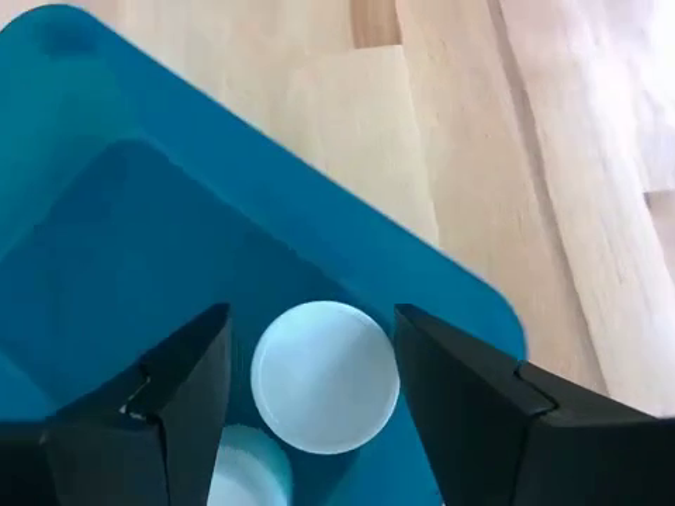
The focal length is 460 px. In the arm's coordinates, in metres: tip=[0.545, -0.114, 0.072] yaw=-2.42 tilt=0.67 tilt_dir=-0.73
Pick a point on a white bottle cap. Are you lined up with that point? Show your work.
White bottle cap: at (326, 377)
Going straight down, the gripper lands at: (323, 328)
Gap right in the image ~ 0.001 m
Gap up in the image ~ -0.013 m
Image right, in the arm's axes = (cos(yaw), sin(yaw)) = (cos(-2.42), sin(-2.42)) = (-0.751, -0.661)
Image up, in the arm's axes = (-sin(yaw), cos(yaw)) = (0.661, -0.751)
Move = gap right * image right + gap up * image up = 0.001 * (-0.751, -0.661) + (-0.013) * (0.661, -0.751) = (-0.009, 0.009) m
Target = tip + move = (0.545, -0.114) + (-0.009, 0.009) = (0.536, -0.105) m
Length of the move = sqrt((-0.009)**2 + 0.009**2) = 0.013 m
Lined up (within 0.02 m)? 0.013 < 0.02, so yes
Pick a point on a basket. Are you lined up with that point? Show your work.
Basket: at (42, 211)
Going straight down, the gripper lands at: (323, 328)
Gap right in the image ~ -0.120 m
Gap up in the image ~ 0.060 m
Image right, in the arm's axes = (cos(yaw), sin(yaw)) = (cos(-2.42), sin(-2.42)) = (-0.751, -0.661)
Image up, in the arm's axes = (-sin(yaw), cos(yaw)) = (0.661, -0.751)
Move = gap right * image right + gap up * image up = -0.120 * (-0.751, -0.661) + 0.060 * (0.661, -0.751) = (0.130, 0.034) m
Target = tip + move = (0.545, -0.114) + (0.130, 0.034) = (0.675, -0.080) m
Length of the move = sqrt(0.130**2 + 0.034**2) = 0.134 m
Lined up (within 0.02 m)? 0.134 >= 0.02, so no
